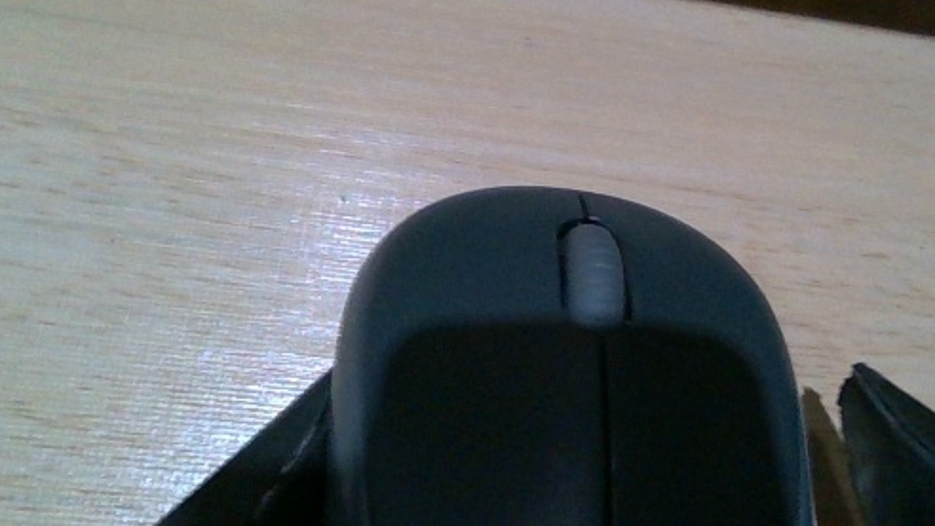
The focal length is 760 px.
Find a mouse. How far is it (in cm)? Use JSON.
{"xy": [572, 481], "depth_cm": 7.6}
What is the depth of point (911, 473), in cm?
8.5
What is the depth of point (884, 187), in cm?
13.4
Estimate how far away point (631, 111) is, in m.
0.132
